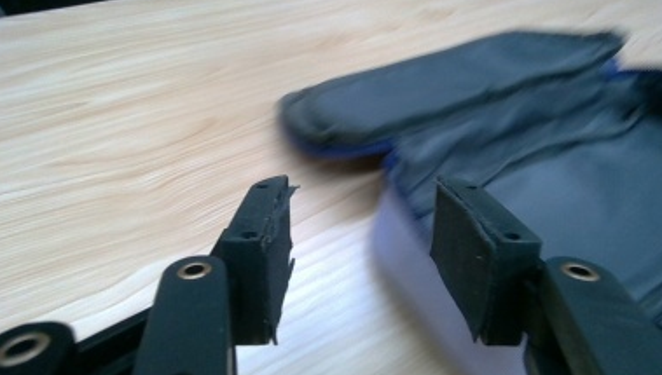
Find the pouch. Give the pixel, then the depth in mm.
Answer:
(568, 170), 210 mm

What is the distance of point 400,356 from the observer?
0.500 feet

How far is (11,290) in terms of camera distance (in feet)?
0.55

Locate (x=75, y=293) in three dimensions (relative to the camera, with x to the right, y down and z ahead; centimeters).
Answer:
(-11.3, 4.7, 16.6)

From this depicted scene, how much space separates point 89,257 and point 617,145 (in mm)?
296

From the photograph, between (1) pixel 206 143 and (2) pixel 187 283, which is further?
(1) pixel 206 143

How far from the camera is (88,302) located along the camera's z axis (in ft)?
0.54

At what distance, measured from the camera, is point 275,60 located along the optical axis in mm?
301

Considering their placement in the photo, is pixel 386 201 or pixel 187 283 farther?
pixel 386 201

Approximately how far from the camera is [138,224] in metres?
0.19

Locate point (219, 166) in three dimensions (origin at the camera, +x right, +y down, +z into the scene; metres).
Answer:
(-0.065, -0.012, 0.220)

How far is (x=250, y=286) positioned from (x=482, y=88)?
0.584ft

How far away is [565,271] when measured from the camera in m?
0.06

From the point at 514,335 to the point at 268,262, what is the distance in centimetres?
5.1

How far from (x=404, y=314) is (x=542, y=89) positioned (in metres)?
0.15

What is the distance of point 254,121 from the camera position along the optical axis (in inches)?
9.80

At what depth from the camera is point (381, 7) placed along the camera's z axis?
37.1 cm
